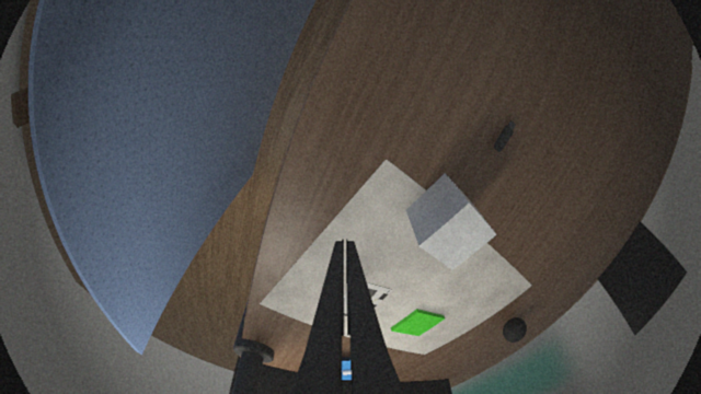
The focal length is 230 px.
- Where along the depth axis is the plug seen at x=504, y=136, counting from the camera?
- Approximately 18.1 cm
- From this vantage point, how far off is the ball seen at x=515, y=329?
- Approximately 33.9 cm
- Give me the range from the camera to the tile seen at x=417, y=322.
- Approximately 32.7 cm
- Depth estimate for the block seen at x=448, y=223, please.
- Approximately 17.0 cm
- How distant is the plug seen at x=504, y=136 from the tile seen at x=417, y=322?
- Approximately 29.8 cm
